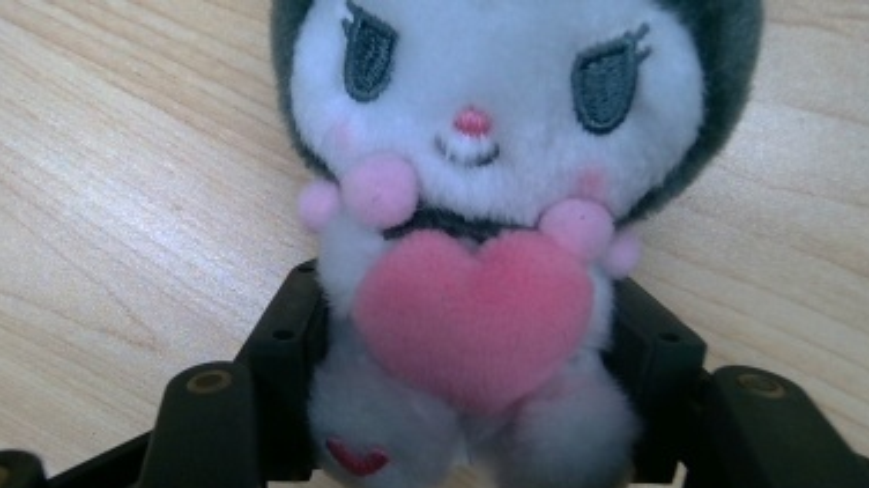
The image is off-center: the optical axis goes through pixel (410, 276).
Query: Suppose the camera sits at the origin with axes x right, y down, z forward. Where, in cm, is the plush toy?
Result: 1.3, -2.1, 6.7
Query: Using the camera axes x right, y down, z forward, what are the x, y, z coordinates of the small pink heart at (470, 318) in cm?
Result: 0.8, 0.6, 6.9
